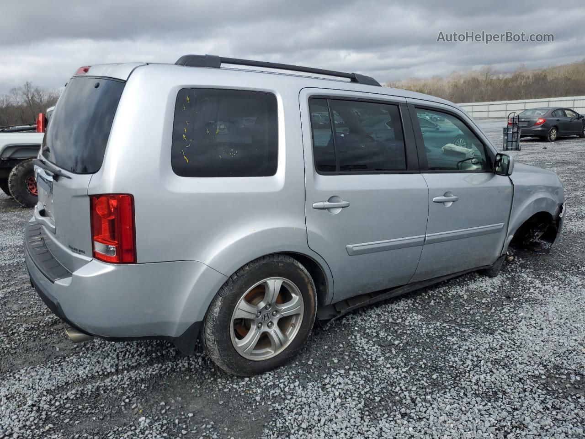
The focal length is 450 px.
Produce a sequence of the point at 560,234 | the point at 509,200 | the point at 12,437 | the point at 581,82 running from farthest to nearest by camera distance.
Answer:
the point at 581,82
the point at 560,234
the point at 509,200
the point at 12,437

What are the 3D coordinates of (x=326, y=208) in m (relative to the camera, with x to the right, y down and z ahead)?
(0.21, -0.07, 2.77)

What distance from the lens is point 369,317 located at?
11.5 feet

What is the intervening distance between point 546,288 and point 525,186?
0.95 m

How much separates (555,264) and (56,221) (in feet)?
15.2

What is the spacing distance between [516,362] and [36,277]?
301 cm

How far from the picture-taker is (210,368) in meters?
2.82

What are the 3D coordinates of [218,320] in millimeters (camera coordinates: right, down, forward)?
(-407, 556, 2486)

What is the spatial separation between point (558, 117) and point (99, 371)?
21.5 meters

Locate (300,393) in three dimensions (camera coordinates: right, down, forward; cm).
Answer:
(4, 100, 259)

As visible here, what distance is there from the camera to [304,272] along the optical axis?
9.07 feet

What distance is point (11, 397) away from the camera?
2.53 m

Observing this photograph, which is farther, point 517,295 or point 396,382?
point 517,295

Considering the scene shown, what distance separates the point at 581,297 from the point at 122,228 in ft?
12.4

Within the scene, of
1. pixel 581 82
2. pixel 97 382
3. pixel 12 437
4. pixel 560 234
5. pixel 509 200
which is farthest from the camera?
pixel 581 82

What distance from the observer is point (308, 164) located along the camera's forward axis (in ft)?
8.87

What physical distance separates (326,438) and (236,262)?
1.00m

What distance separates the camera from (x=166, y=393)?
101 inches

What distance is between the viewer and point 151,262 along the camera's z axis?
224 centimetres

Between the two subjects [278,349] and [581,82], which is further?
[581,82]

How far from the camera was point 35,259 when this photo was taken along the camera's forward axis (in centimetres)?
272

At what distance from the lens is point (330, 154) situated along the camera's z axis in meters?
2.85

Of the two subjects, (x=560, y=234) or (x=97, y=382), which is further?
(x=560, y=234)
